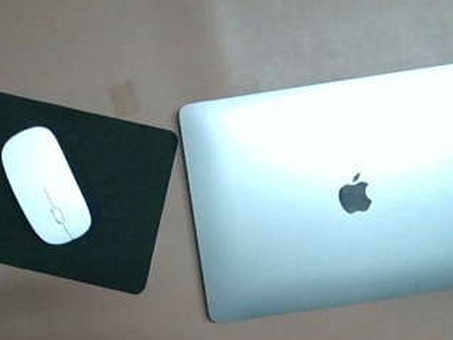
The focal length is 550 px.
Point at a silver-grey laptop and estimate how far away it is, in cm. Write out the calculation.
Position in the image: (351, 191)
Edges: (338, 82), (371, 300)
Size in the image = sqrt((371 - 338)^2 + (300 - 82)^2) = 220 px
True size: about 20.8 cm
Depth = focal length * true size / size in the image = 550 * 20.8 / 220 = 52.0 cm
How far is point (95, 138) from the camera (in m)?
0.523
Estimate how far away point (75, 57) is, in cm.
51.6
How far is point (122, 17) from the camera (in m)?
0.511
